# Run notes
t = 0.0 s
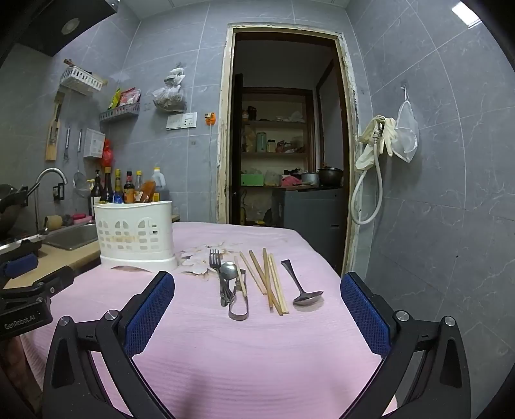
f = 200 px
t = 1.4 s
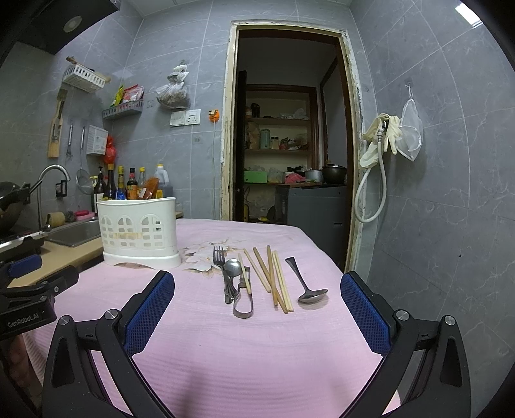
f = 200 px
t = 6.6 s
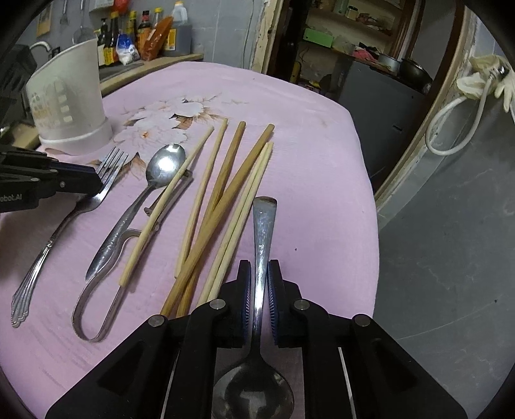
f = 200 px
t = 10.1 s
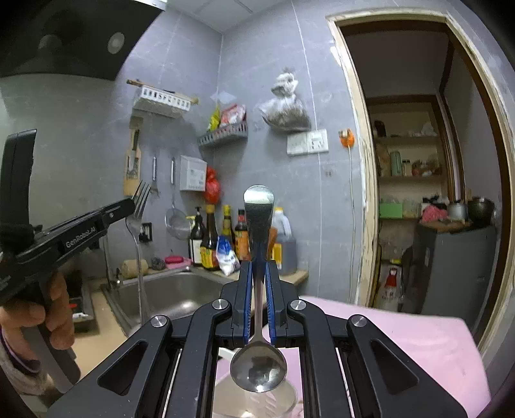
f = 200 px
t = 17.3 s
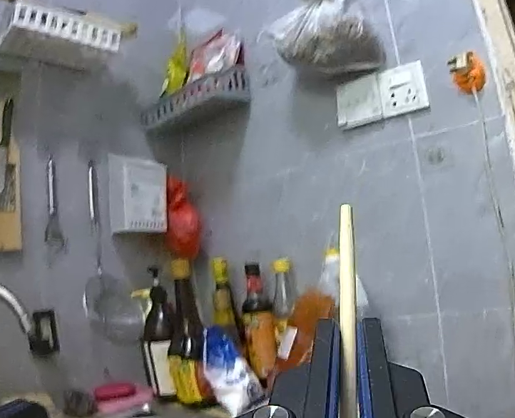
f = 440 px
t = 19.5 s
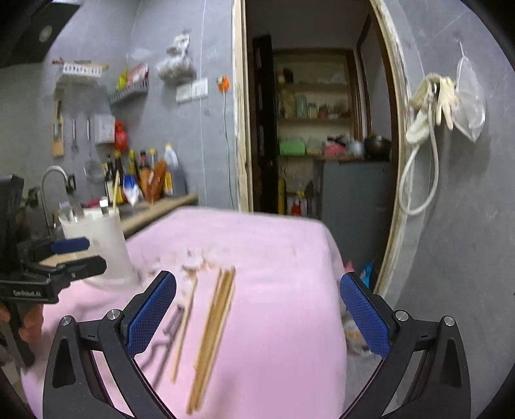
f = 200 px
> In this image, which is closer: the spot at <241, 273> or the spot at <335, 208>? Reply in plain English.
Of the spot at <241, 273> and the spot at <335, 208>, nearest the camera position is the spot at <241, 273>.
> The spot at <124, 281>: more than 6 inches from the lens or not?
Yes.
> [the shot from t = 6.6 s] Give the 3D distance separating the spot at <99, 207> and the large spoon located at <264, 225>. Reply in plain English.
The real-world distance between the spot at <99, 207> and the large spoon located at <264, 225> is approximately 5.2 inches.
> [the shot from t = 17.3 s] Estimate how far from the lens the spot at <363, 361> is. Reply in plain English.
The camera's distance to the spot at <363, 361> comes out to 3.8 inches.
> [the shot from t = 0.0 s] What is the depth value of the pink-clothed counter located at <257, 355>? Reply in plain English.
By my estimate, the pink-clothed counter located at <257, 355> is 6.0 inches from the camera.
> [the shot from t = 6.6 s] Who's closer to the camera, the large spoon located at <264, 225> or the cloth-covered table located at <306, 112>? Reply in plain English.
Checking the large spoon located at <264, 225> against the cloth-covered table located at <306, 112>, the one with less depth is the large spoon.
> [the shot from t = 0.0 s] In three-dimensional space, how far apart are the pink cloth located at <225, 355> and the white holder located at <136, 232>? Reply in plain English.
The vector from the pink cloth located at <225, 355> to the white holder located at <136, 232> has a length of 10.6 inches.
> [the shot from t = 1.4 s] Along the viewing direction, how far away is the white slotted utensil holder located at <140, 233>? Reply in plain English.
The depth of the white slotted utensil holder located at <140, 233> is 12.4 inches.
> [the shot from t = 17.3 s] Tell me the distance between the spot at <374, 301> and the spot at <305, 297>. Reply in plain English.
The distance from the spot at <374, 301> to the spot at <305, 297> is 4.8 inches.
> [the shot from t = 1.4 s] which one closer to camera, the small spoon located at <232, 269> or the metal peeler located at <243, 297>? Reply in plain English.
Between the metal peeler located at <243, 297> and the small spoon located at <232, 269>, the nearer to the camera turns out to be the metal peeler.
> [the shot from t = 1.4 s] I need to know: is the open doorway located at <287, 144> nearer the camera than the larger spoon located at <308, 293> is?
No.
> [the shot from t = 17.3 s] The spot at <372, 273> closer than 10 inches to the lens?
No.
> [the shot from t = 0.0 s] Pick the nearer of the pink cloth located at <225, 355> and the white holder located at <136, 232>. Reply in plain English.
Looking at the pink cloth located at <225, 355> and the white holder located at <136, 232>, the camera sits closer to the pink cloth.
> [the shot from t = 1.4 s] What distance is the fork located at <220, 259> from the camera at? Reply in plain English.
The camera sees the fork located at <220, 259> at a depth of 15.5 inches.
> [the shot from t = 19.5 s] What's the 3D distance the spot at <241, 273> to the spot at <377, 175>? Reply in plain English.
The real-world distance between the spot at <241, 273> and the spot at <377, 175> is approximately 41.9 inches.
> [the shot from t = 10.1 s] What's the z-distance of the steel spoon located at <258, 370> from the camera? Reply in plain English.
The distance between the lens and the steel spoon located at <258, 370> is 3.8 inches.
